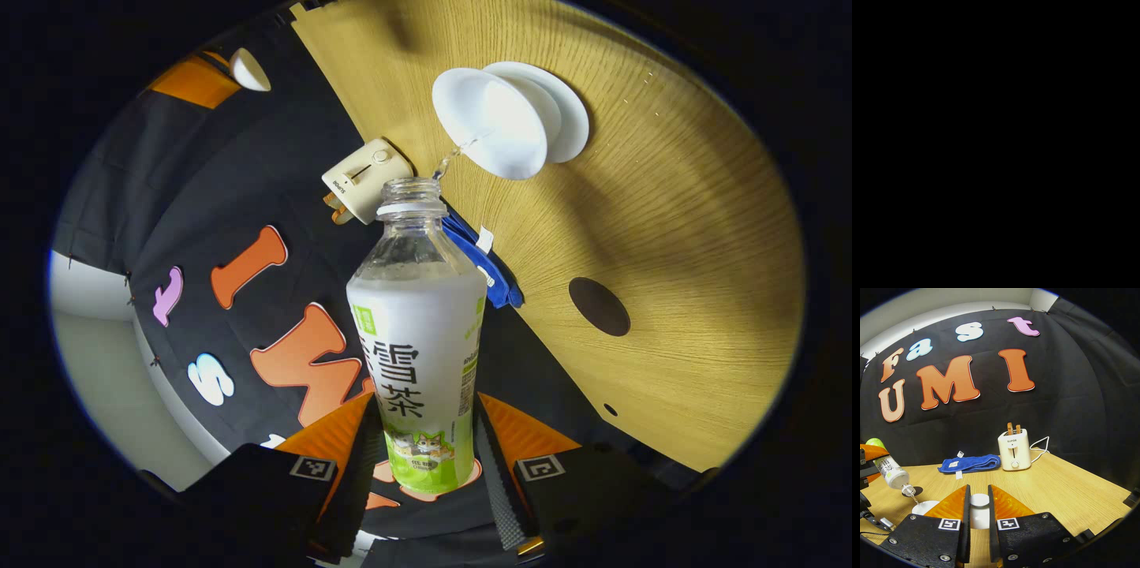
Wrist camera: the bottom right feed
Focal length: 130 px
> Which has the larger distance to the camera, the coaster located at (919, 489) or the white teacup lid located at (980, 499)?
the coaster
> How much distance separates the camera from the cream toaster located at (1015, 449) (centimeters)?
42.6 centimeters
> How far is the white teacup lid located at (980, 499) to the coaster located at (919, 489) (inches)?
14.9 inches
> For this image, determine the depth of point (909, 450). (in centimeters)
60.9 centimeters
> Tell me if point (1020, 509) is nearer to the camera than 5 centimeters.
no
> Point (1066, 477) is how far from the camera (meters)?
0.299 meters
